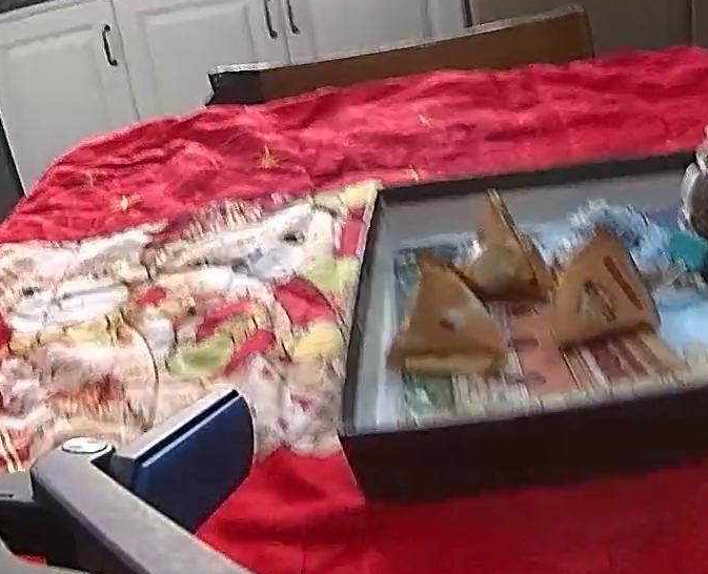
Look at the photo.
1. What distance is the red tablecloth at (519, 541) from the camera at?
0.276 metres
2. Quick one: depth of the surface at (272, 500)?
0.318 metres
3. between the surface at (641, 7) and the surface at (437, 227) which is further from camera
The surface at (641, 7)
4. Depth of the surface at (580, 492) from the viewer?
0.289 metres
